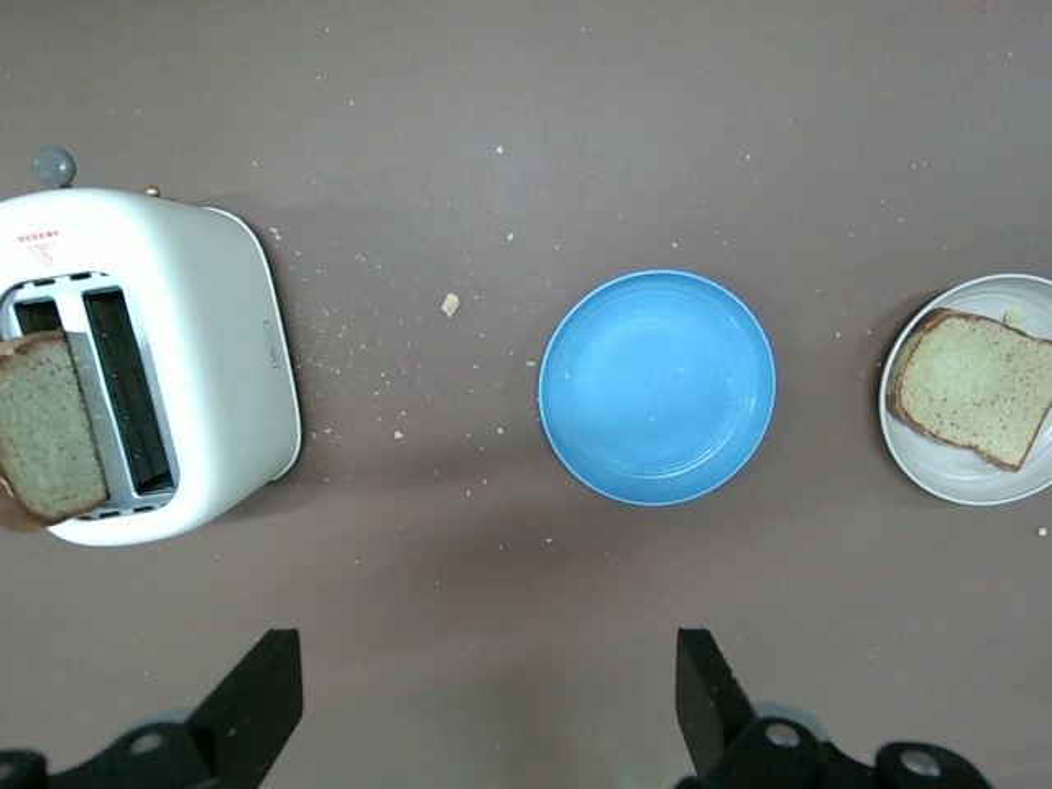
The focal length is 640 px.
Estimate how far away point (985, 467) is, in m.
0.56
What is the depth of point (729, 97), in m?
0.52
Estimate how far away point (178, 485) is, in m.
0.40
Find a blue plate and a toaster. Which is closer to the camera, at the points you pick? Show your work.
Blue plate: pixel (655, 395), depth ≈ 55.2 cm
Toaster: pixel (155, 283), depth ≈ 37.9 cm
Depths: 37.9 < 55.2
Closer: toaster
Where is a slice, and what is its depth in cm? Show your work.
Position in the image: (970, 377)
Edges: (948, 442), (1000, 323)
Apparent size = √((1000 - 948)² + (442 - 323)²) = 130 px
Real size ≈ 10.7 cm
Distance from the camera = focal length × real size / apparent size = 640 × 10.7 / 130 = 52.7 cm
